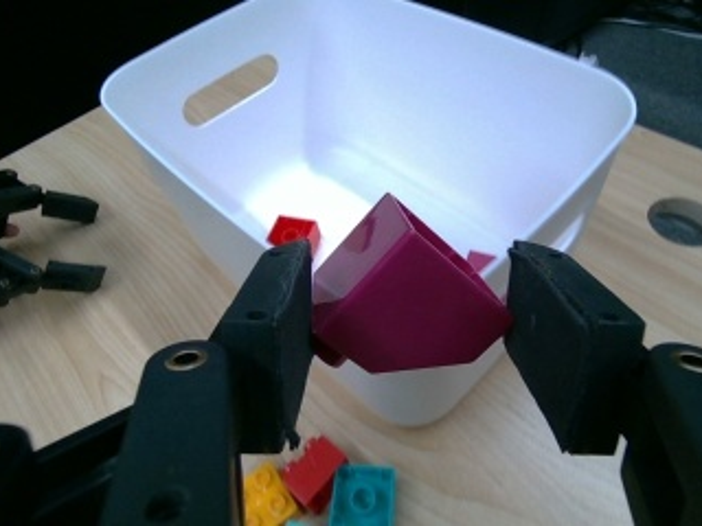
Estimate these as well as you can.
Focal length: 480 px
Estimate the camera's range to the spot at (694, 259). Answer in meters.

0.324 m

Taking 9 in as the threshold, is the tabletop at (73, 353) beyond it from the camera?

Yes

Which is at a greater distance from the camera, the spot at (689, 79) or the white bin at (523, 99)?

The spot at (689, 79)

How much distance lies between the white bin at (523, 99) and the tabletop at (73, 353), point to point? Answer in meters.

0.352 m

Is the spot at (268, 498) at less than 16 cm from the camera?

No

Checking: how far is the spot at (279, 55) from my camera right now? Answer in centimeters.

36.0 cm

